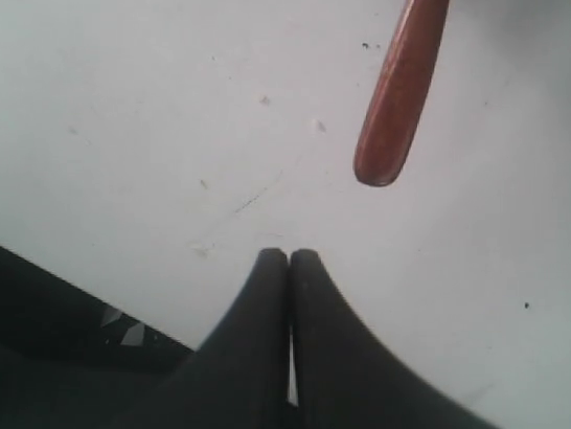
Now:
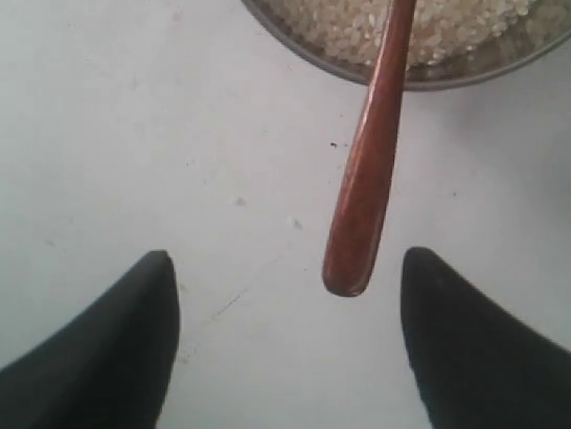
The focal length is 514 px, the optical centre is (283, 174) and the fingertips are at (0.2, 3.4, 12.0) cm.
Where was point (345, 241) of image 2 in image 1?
[381, 129]
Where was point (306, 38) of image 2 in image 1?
out of view
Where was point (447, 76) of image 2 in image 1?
out of view
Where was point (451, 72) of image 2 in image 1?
out of view
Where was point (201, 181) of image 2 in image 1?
[225, 78]
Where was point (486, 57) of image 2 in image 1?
out of view
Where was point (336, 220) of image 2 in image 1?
[373, 107]
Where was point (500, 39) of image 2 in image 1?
out of view
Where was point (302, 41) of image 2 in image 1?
out of view
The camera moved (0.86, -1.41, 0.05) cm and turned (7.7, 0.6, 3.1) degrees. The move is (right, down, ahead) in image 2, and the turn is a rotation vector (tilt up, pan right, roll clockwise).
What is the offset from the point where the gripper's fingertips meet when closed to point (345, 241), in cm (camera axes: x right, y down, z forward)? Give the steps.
In image 1: (381, 129)
Lens distortion: small
Without the rotation = (381, 129) rotated by (-7.7, -0.6, -3.1) degrees = (374, 193)
Shift in y = 193 - 241 = -48 px
Pixels from centre = 193 - 174 = 19 px
Depth = (focal length * move down - pixels from centre * move ahead) / shift = (514 * (-1.41) - 19 * 0.05) / (-48) = (-724.74 - 0.95) / (-48) = -725.69 / (-48) = 15.1 cm
Right of the camera = (x - centre x) * depth / focal length = (345 - 283) * 15.1 / 514 = 1.8 cm
Down from the camera = (y - centre y) * depth / focal length = (241 - 174) * 15.1 / 514 = 2.0 cm
Offset = (right, down, depth) - fingertips = (1.8, 2.0, 15.1) - (0.2, 3.4, 12.0) = (1.6, -1.4, 3.1) cm
Is that point where the fingertips would close? no
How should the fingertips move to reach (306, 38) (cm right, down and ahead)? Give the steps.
In image 1: out of view, so can't triangulate
Depth by eye ~ 17.0 cm
Right of the camera = (x - centre x) * depth / focal length = (306 - 283) * 17.0 / 514 = 0.8 cm
Down from the camera = (y - centre y) * depth / focal length = (38 - 174) * 17.0 / 514 = -4.5 cm
Offset = (right, down, depth) - fingertips = (0.8, -4.5, 17.0) - (0.2, 3.4, 12.0) = (0.6, -7.9, 5.0) cm
Is that point where the fingertips would close? no
